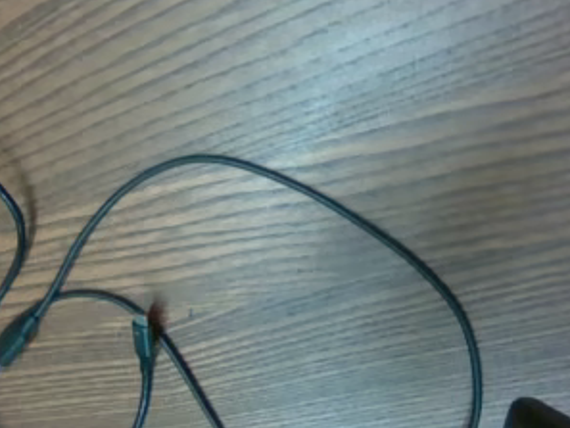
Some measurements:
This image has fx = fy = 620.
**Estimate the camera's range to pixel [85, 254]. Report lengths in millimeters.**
Somewhere near 342 millimeters.

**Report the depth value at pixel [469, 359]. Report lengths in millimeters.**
315 millimeters from the camera.

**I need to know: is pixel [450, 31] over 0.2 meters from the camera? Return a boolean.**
True

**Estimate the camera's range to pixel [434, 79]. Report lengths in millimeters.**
Somewhere near 294 millimeters.

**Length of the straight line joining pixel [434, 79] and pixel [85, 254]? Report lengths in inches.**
About 8.1 inches.

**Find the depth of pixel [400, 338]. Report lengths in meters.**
It's roughly 0.319 meters from the lens.

